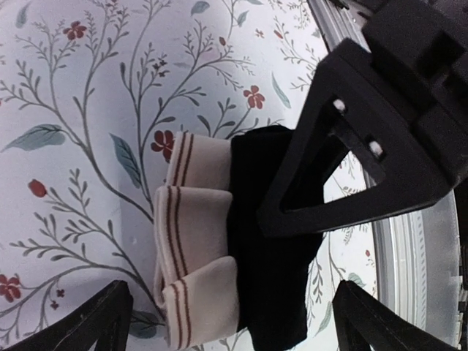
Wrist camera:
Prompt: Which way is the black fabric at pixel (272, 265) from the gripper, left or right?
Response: Right

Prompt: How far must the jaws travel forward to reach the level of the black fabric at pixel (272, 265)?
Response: 16 millimeters

